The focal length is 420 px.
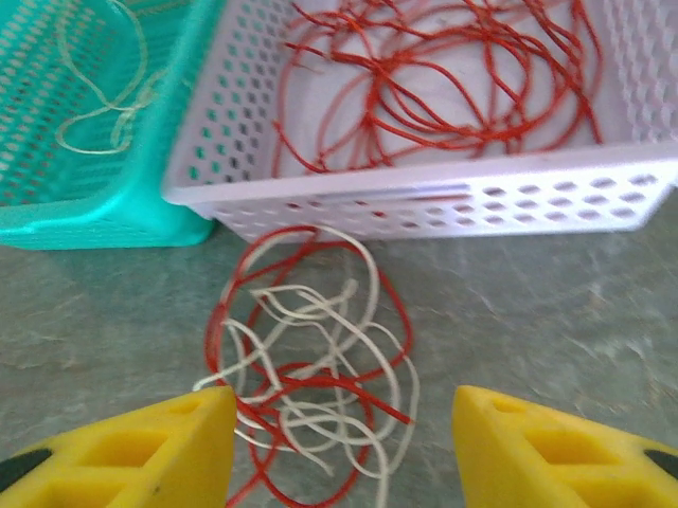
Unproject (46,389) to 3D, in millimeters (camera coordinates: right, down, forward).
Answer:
(-213, 100, 294)

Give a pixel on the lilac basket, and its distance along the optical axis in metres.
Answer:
(552, 197), 0.189 metres

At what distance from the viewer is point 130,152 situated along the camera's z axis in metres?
0.205

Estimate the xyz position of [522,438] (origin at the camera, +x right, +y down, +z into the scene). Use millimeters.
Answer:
(29, 31, 67)

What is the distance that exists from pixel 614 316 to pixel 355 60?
25.3 cm

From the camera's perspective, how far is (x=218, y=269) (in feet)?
0.958

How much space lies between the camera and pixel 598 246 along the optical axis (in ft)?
0.721

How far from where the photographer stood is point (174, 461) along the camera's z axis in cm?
6.2

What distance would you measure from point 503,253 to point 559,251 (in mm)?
29

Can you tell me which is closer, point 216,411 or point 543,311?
point 216,411

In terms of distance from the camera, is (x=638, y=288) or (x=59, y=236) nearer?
(x=638, y=288)

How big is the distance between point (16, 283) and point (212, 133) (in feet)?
0.804

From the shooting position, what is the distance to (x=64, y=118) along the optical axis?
15.90 inches

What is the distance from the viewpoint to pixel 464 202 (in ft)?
0.661

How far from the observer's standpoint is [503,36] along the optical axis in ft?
0.962

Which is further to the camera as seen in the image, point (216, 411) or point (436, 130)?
point (436, 130)

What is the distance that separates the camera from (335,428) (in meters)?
0.222

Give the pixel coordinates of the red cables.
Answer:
(444, 74)

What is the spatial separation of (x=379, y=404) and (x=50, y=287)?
0.975 feet
